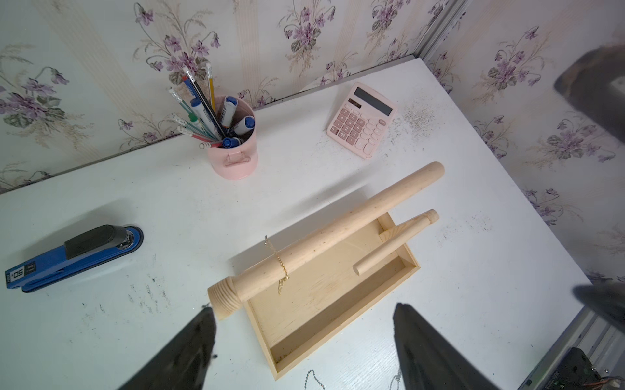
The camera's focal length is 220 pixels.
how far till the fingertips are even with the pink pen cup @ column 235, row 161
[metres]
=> 0.285 m
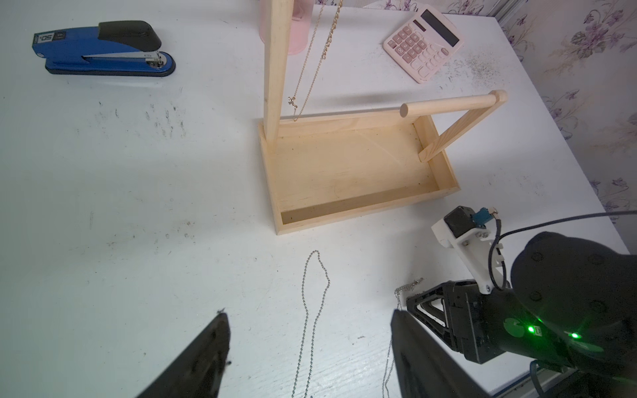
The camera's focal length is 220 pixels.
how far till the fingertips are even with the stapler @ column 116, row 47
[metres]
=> 0.289 m
